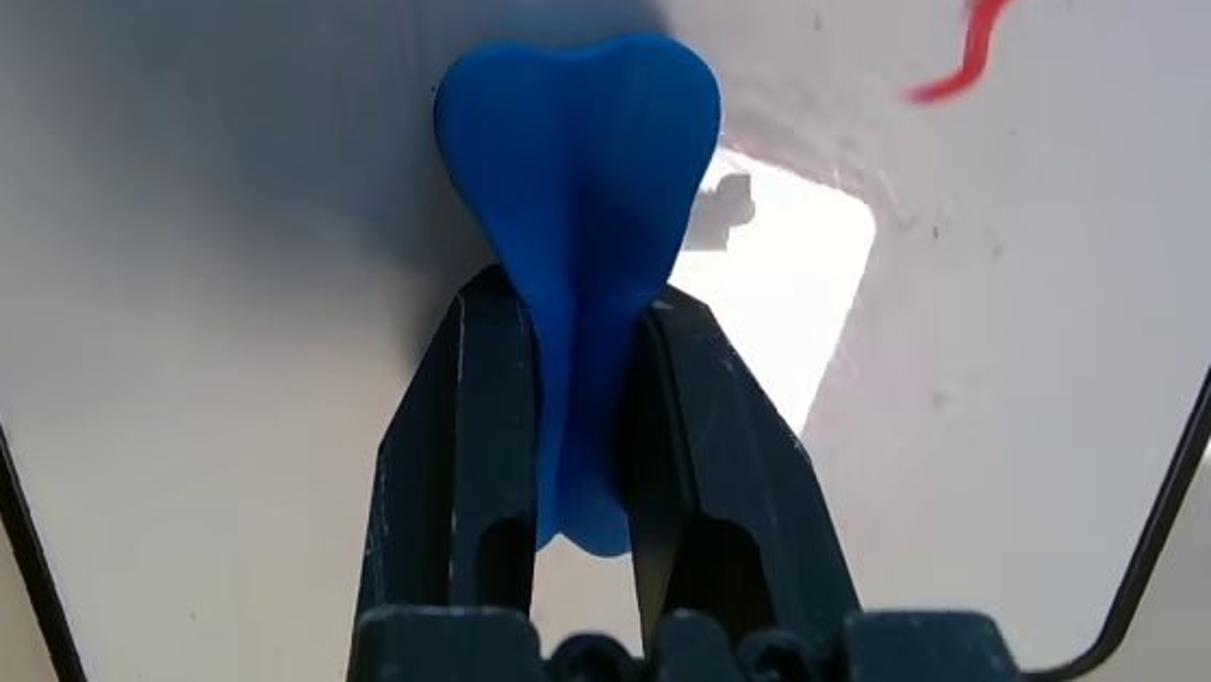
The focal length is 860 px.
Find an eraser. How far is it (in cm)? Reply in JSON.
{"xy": [582, 185], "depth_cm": 10.7}
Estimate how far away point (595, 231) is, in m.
0.108
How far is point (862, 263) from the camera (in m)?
0.136
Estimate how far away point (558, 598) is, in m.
0.156
